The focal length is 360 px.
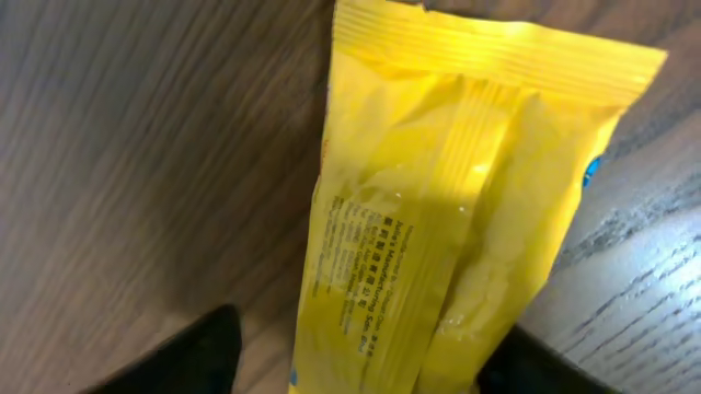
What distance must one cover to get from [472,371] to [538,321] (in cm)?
3.4

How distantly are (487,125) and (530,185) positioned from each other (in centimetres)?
1.5

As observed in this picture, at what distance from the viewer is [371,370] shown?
0.08m

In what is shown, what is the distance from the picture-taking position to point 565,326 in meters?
0.10

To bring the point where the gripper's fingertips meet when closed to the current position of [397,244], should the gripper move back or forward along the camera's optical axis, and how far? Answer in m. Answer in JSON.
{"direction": "back", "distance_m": 0.017}

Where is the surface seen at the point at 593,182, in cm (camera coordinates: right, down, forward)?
(6.0, -0.4, 8.8)

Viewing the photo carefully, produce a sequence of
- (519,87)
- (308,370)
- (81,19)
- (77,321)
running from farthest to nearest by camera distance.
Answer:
(77,321)
(81,19)
(308,370)
(519,87)

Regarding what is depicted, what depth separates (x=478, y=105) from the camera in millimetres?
75

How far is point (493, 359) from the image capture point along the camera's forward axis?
7.7 cm

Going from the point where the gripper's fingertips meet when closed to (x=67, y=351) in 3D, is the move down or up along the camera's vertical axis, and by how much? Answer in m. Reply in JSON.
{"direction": "down", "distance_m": 0.032}

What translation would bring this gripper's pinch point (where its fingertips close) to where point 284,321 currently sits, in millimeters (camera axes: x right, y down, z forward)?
(-22, 8, 23)

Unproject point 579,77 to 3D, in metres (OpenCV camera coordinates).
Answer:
(0.044, -0.023, 0.069)

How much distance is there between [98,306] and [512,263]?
0.15 m

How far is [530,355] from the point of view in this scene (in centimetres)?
6.6

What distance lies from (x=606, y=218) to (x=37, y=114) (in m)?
0.19

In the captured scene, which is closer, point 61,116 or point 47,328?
point 61,116

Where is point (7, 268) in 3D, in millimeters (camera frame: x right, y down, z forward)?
(-147, 30, 150)

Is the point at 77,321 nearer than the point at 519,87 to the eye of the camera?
No

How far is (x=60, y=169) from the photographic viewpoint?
0.13 meters

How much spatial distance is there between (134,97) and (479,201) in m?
0.11

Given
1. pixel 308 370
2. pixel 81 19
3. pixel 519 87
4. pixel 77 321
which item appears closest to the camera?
pixel 519 87

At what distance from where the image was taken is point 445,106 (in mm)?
77

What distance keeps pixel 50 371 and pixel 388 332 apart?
16.7cm

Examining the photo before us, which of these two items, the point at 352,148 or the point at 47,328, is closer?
the point at 352,148

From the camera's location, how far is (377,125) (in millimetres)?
83

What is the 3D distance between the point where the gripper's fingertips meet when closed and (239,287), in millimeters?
45

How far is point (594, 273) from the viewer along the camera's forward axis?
9.3 centimetres
